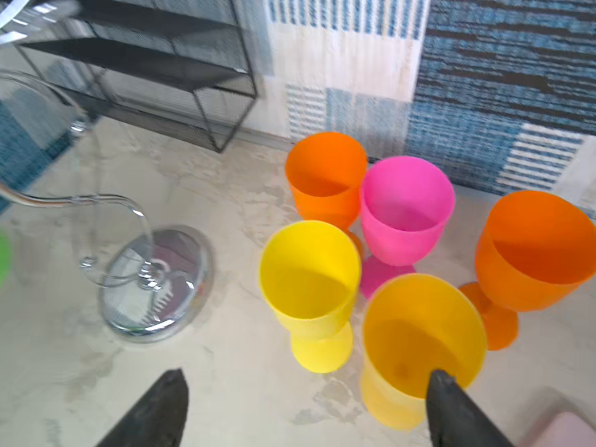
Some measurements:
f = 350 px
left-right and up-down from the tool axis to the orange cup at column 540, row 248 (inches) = right: 8.4, then down: 3.6
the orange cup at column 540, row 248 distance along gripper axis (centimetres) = 20.3
